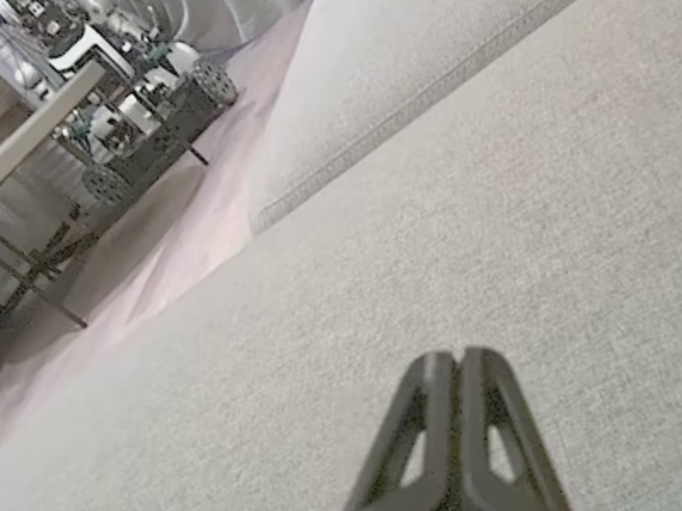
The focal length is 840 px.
Depth reading at the spot at pixel column 565, row 109?
(A) 36.4 cm
(B) 73.1 cm

A

Depth reading at the spot at pixel column 246, row 109?
(A) 166.4 cm
(B) 310.4 cm

B

Depth reading at the spot at pixel column 14, row 40?
(A) 455.9 cm
(B) 316.3 cm

B

Depth reading at the spot at pixel column 171, row 155?
(A) 310.9 cm
(B) 141.4 cm
(C) 683.7 cm

A

Depth reading at the spot at pixel column 432, row 113?
(A) 32.7 cm
(B) 83.5 cm
(C) 52.3 cm
(D) 133.6 cm

C

Depth reading at the spot at pixel column 79, row 481?
(A) 23.1 cm
(B) 47.9 cm

B

